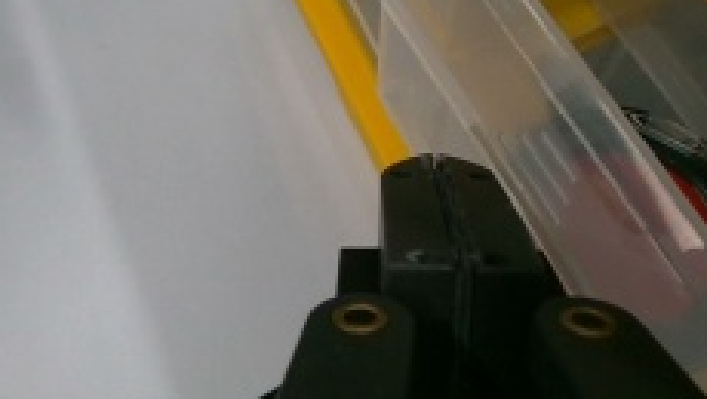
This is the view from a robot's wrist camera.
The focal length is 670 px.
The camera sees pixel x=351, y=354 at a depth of 7.0cm.
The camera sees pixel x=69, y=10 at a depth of 32.6cm.
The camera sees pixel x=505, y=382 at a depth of 8.3cm.
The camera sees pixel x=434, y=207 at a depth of 10.0cm.
